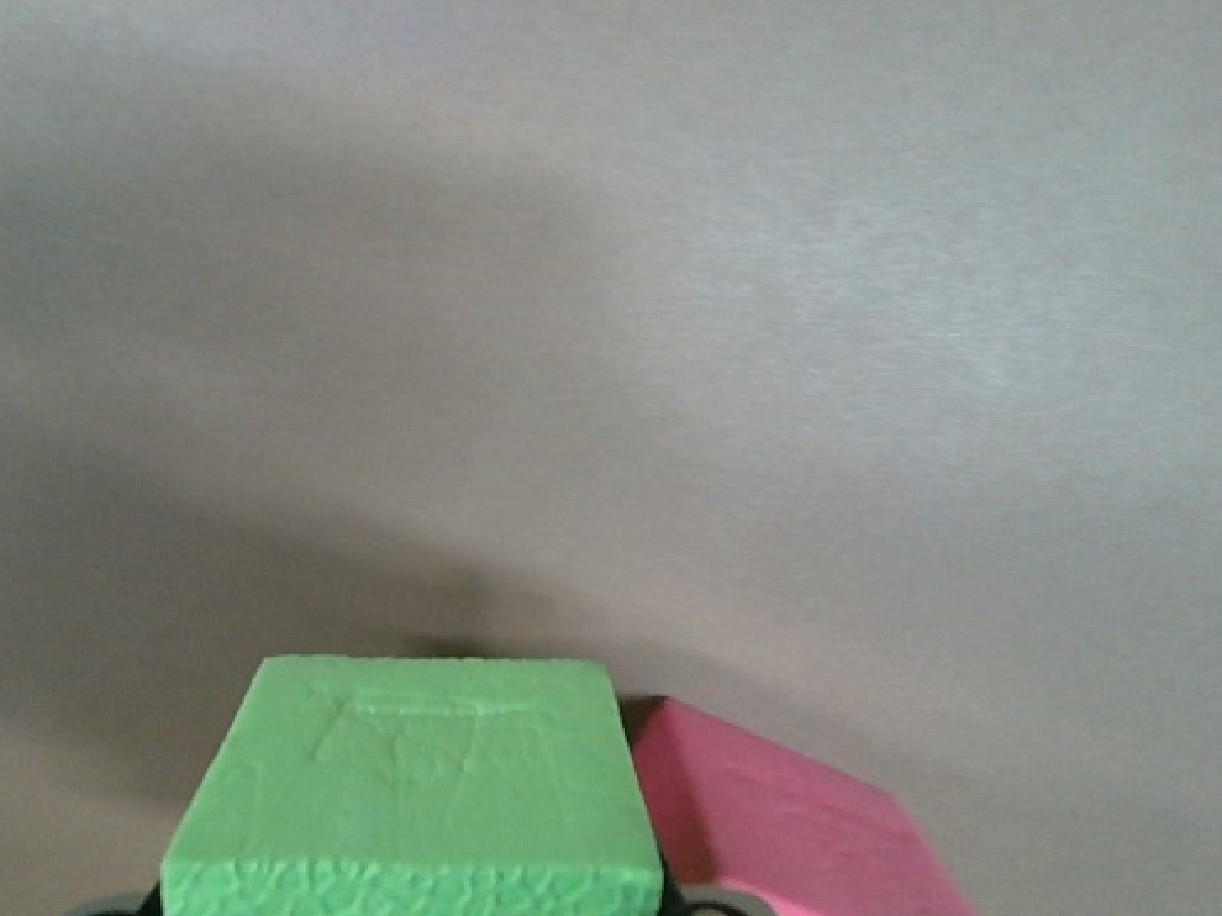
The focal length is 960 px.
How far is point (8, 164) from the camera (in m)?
0.185
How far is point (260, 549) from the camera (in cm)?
20.4
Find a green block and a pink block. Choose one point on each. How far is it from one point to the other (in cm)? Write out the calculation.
Green block: pixel (413, 872), depth ~ 11.6 cm
Pink block: pixel (759, 820), depth ~ 17.7 cm
Difference across the image ~ 6.1 cm
Depth difference = 17.7 - 11.6 = 6.1 cm
Distance = sqrt(difference across the image**2 + depth difference**2) = sqrt(6.1**2 + 6.1**2) = 8.6 cm
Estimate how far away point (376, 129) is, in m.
0.182
